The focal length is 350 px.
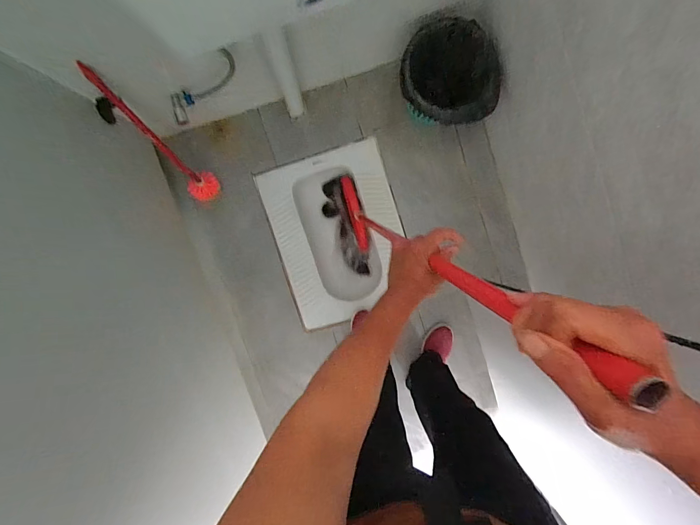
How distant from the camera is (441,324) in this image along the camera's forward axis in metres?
1.233

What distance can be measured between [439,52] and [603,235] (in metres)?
0.673

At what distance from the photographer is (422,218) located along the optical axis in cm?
126.1

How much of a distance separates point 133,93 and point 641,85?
1.095 meters

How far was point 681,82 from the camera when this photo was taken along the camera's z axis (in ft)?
1.774

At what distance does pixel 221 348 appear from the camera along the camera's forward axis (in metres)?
1.137

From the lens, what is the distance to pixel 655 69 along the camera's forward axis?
57.3 centimetres

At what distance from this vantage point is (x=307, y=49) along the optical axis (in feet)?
3.554

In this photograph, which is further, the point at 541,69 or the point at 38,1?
the point at 541,69

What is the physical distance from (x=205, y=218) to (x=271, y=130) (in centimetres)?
37.7

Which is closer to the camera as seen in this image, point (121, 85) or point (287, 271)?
point (121, 85)

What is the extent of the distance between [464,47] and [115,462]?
137.5 cm

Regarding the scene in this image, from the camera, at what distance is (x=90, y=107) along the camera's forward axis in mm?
868

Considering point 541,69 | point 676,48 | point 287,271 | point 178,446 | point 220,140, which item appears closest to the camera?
point 676,48

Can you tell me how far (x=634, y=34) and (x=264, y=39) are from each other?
89.9cm

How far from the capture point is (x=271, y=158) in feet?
4.056

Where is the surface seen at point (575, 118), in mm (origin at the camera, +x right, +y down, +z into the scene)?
(510, -327, 794)

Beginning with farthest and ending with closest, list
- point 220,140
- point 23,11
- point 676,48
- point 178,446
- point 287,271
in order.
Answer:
1. point 287,271
2. point 220,140
3. point 178,446
4. point 23,11
5. point 676,48

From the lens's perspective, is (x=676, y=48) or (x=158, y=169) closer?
(x=676, y=48)

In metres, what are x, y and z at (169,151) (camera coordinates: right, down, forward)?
(-0.544, -0.333, 1.056)

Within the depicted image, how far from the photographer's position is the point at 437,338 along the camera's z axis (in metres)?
1.232

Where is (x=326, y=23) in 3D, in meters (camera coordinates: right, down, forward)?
(-0.068, -0.708, 1.037)

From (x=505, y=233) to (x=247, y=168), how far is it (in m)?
0.941
